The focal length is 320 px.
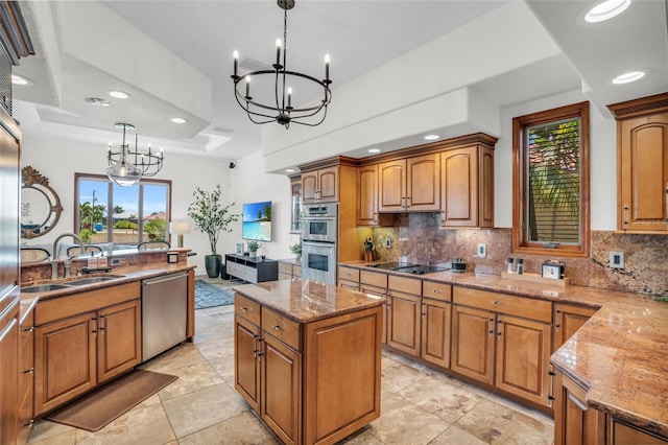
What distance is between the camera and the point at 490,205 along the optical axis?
3.31 m

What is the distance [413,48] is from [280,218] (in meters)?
4.54

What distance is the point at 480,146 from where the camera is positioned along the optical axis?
3172 millimetres

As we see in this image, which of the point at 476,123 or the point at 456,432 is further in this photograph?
the point at 476,123

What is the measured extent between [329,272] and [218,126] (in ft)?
11.1

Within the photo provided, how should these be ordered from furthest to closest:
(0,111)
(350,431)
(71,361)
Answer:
(71,361)
(350,431)
(0,111)

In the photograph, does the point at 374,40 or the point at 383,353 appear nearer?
the point at 374,40

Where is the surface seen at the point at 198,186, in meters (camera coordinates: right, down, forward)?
(-3.51, -0.94, 8.40)

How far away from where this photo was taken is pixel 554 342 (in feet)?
7.83

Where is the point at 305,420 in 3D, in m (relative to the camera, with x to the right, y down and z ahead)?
(-0.17, 1.14, 1.86)

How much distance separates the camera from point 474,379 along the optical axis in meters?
2.87

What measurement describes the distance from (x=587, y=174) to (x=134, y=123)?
449 centimetres

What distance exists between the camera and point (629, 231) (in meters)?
2.31

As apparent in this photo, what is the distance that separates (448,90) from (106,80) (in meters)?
2.84

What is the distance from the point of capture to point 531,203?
3.23 m

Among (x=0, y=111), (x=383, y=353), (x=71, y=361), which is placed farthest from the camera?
(x=383, y=353)

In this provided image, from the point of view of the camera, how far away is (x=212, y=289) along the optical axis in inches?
266

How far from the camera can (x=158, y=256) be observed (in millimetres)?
4066

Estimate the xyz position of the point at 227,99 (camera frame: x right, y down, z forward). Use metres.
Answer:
(-1.48, -1.69, 4.46)

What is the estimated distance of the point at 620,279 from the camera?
103 inches

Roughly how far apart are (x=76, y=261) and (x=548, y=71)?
453cm

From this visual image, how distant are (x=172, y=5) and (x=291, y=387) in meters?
2.94

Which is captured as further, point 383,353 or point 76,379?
point 383,353
